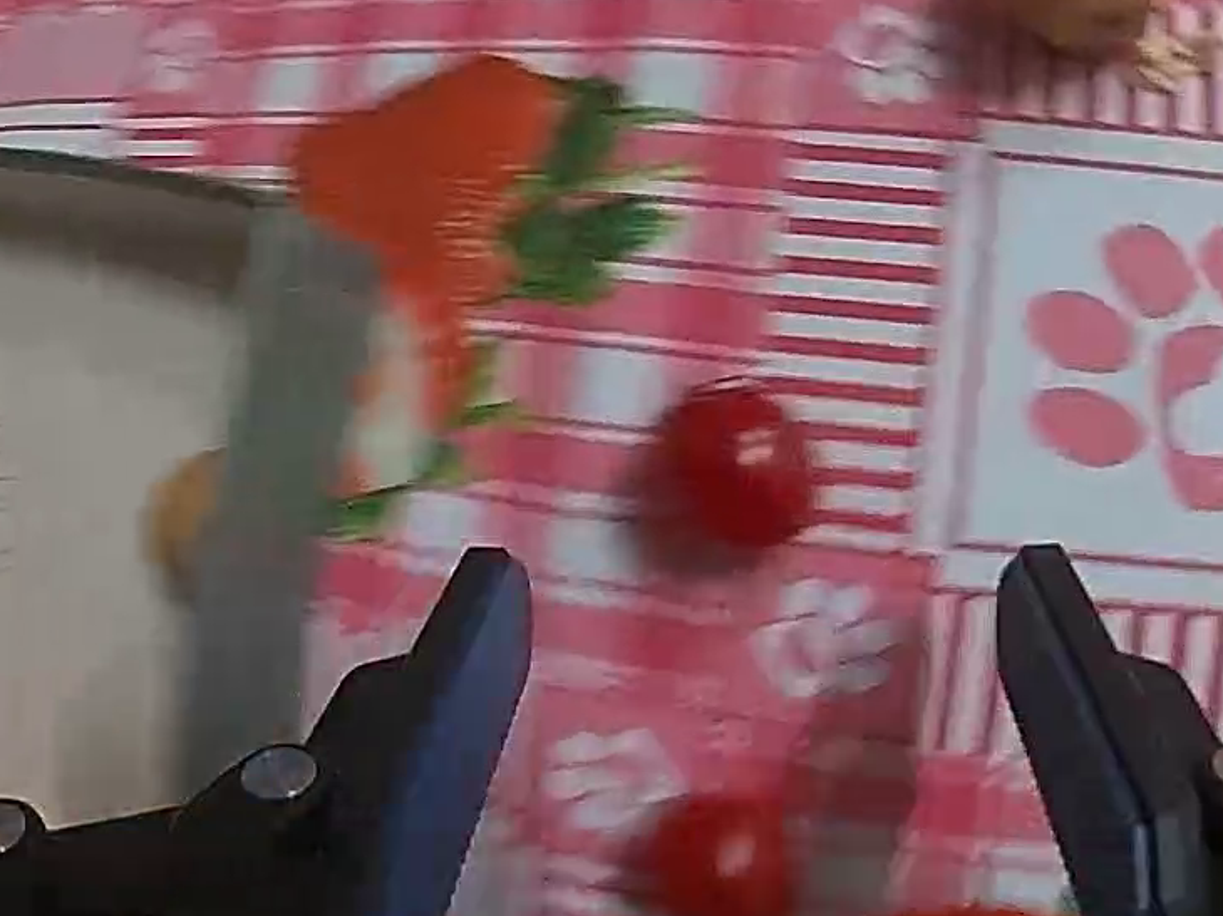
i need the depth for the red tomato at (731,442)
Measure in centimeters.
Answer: Somewhere near 15.1 centimeters.
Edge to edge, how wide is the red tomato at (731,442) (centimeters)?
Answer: roughly 2.2 centimeters
